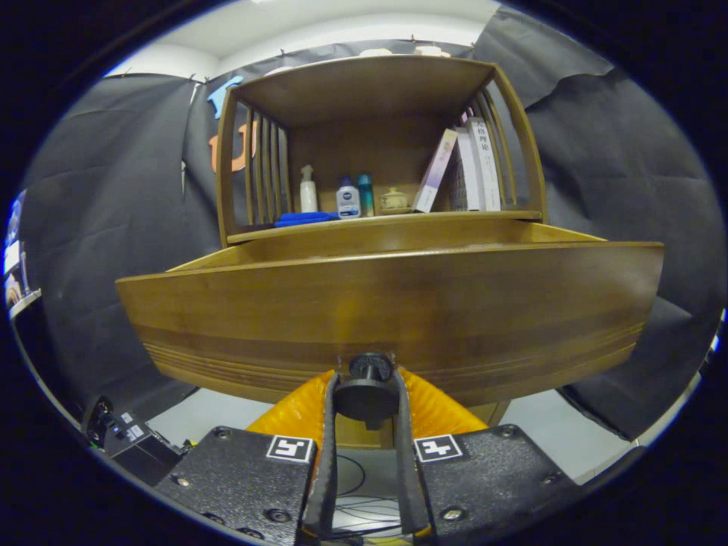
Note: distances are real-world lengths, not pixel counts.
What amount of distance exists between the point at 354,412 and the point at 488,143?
1.932 feet

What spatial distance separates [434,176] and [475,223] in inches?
8.07

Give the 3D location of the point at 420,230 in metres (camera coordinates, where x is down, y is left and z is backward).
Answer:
(-0.072, -0.083, -0.350)

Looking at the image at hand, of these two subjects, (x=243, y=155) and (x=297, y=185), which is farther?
(x=243, y=155)

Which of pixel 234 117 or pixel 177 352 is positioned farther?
pixel 234 117

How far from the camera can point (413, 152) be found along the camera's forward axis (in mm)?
616

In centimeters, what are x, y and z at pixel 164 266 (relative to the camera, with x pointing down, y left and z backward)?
(-4.2, 97.6, -88.6)

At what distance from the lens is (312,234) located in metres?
0.368

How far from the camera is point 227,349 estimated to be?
176mm

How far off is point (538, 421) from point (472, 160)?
2.133ft

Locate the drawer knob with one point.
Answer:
[369,387]

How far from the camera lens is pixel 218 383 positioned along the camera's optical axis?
0.193 m

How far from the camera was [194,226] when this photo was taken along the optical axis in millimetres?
1039

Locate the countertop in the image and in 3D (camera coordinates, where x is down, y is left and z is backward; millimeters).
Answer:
(378, 220), at (-87, -21, -344)

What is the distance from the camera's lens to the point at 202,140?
88.4 cm

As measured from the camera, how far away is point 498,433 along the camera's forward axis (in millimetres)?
56

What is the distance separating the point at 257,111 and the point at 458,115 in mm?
567

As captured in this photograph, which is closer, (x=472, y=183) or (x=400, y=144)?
(x=472, y=183)

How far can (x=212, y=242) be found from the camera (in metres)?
1.074
